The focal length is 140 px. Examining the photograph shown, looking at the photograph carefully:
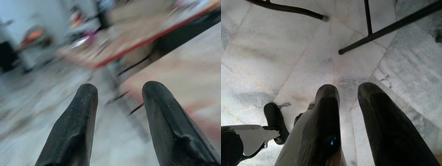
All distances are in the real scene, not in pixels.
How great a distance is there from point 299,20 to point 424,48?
1.954 feet

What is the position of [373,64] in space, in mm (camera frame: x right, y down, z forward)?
(195, -77, 643)

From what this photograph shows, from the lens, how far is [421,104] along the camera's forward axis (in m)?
0.658

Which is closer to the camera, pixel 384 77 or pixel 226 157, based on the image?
pixel 226 157

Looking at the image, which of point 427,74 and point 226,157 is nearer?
point 226,157

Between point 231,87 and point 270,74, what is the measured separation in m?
0.197

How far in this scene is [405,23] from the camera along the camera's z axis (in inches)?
14.01

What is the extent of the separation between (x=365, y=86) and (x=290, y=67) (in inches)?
23.12

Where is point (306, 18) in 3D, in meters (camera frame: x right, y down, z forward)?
(-0.116, -0.291, 0.637)

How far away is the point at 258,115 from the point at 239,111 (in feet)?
0.313

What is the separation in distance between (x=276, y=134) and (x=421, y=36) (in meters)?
0.773

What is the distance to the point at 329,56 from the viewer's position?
2.101 ft

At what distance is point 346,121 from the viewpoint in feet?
2.135

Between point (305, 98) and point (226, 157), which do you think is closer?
point (226, 157)

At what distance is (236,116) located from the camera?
655 millimetres

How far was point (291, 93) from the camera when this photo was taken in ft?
2.121

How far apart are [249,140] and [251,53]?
42.0cm

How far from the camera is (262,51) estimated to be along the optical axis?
64.4 centimetres

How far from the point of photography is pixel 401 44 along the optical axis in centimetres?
64.0

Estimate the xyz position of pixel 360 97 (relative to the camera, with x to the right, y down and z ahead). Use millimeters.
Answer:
(22, 13, 109)

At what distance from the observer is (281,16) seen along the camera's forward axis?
63.8cm
